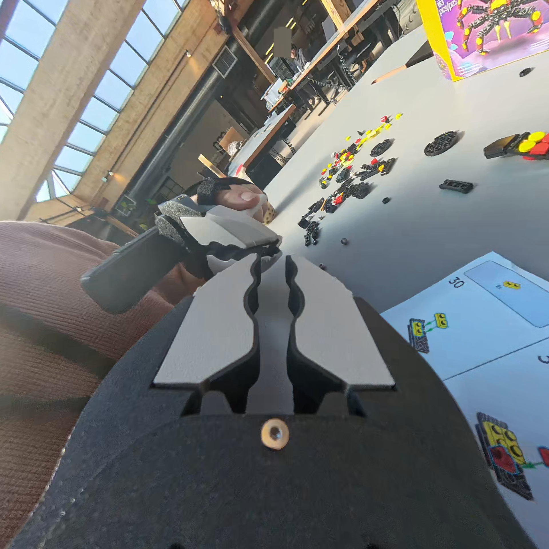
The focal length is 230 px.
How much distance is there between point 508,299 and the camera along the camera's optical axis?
0.128 meters

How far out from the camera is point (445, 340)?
0.138 metres

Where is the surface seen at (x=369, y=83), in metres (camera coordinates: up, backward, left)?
(0.517, -0.625, -0.257)

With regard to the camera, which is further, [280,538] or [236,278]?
[236,278]

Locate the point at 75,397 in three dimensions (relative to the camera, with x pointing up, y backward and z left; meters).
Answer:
(-0.107, -0.201, 0.174)

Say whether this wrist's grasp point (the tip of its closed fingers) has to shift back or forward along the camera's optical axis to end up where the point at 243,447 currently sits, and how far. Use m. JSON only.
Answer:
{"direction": "back", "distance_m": 0.096}

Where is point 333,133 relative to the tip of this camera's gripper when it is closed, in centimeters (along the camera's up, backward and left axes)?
(35.9, -46.2, -15.5)

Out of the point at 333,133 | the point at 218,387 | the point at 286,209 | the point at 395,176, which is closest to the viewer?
the point at 218,387

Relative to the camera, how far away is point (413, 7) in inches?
141.39

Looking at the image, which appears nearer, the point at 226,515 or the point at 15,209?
the point at 226,515

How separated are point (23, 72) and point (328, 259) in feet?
20.100

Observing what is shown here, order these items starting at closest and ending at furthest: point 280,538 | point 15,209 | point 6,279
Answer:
point 280,538 → point 6,279 → point 15,209

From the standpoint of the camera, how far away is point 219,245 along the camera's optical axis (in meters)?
0.200

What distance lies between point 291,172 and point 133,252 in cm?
58.0

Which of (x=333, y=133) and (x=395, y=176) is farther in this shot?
(x=333, y=133)

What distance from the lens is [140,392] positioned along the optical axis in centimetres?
6.0

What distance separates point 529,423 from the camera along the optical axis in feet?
0.315

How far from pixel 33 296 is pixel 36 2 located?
6.067 meters

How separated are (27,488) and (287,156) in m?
4.698

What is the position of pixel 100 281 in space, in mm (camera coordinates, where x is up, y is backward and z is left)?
(-6, -189, 143)

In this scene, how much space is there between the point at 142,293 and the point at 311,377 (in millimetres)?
203

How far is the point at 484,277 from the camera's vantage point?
145mm

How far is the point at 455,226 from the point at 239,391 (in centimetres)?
21.2

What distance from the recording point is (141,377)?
64 mm

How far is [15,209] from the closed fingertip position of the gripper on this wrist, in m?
5.502

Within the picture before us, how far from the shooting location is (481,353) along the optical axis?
121 millimetres

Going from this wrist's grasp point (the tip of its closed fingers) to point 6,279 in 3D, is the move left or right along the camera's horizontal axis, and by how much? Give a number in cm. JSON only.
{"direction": "left", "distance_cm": 25.8}
